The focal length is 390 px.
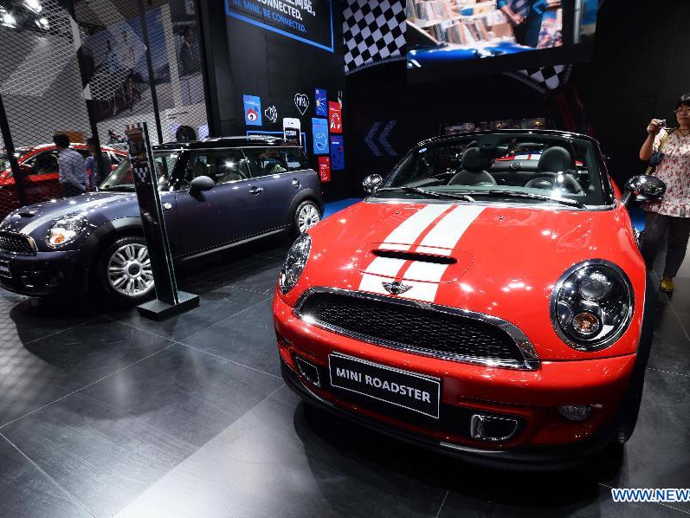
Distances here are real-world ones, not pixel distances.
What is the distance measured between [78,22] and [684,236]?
7016mm

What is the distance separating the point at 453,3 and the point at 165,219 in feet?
21.1

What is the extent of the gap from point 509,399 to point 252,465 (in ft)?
3.26

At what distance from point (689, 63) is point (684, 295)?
199 inches

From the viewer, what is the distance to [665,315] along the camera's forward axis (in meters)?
2.55

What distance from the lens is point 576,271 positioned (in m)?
1.14

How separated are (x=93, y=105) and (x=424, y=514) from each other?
6.18 m

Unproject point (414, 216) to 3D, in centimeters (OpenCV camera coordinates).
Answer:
(30, -19, 167)

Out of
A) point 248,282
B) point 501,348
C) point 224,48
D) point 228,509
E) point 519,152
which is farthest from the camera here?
point 224,48

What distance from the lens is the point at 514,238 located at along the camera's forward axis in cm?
134

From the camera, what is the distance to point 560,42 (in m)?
6.25

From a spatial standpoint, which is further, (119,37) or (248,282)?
(119,37)

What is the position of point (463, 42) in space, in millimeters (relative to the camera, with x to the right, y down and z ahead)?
(2160, -3935, 6955)

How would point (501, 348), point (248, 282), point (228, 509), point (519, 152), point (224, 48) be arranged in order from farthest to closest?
1. point (224, 48)
2. point (248, 282)
3. point (519, 152)
4. point (228, 509)
5. point (501, 348)

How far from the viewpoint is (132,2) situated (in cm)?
580

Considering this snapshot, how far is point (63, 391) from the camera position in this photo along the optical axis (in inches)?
80.8

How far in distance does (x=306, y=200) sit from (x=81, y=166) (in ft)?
10.2

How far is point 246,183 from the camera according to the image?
3.97 m

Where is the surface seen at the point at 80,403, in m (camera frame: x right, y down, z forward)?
(-1.29, 0.71, 1.94)

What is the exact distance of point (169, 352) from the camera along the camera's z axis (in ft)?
7.82

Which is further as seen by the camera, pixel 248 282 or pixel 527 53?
pixel 527 53

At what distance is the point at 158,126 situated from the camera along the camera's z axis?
6199 mm

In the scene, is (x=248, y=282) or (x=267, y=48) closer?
(x=248, y=282)
